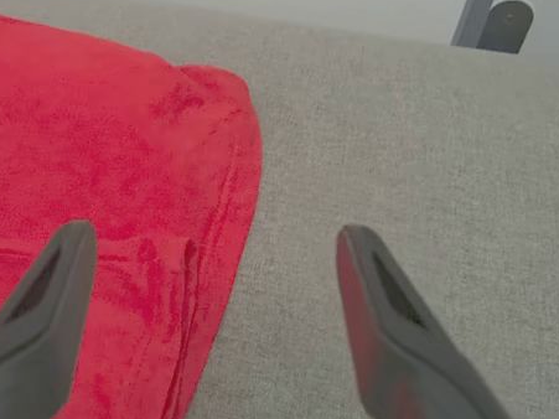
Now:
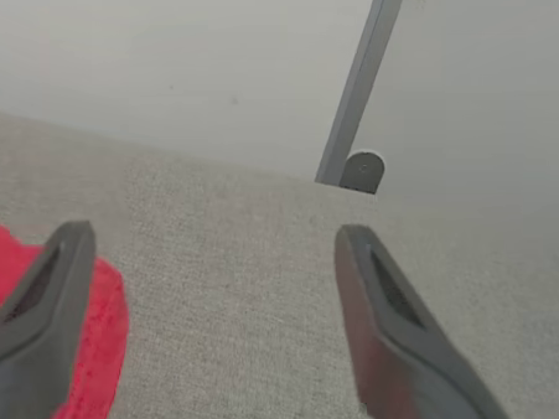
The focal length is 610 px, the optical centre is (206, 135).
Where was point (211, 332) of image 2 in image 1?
[357, 217]
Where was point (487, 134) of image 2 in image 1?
out of view
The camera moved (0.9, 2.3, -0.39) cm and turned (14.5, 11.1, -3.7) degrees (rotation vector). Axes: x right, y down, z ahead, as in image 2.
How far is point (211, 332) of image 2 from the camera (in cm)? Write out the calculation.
Match in image 1: (357, 217)
Lens distortion: small
Without the rotation = (357, 217) rotated by (-14.5, -11.1, 3.7) degrees = (231, 385)
Disparity in y = 385 - 332 = 53 px
Pixels from centre = 385 - 135 = 250 px
Depth = (focal length · move down - pixels from centre · move ahead) / disparity = (610 · 2.3 - 250 · (-0.39)) / 53 = (1403 - (-97.5)) / 53 = 1500.5 / 53 = 28.3 cm
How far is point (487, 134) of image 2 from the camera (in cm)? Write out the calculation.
Match in image 1: out of view, so can't triangulate
Depth ≈ 70.5 cm
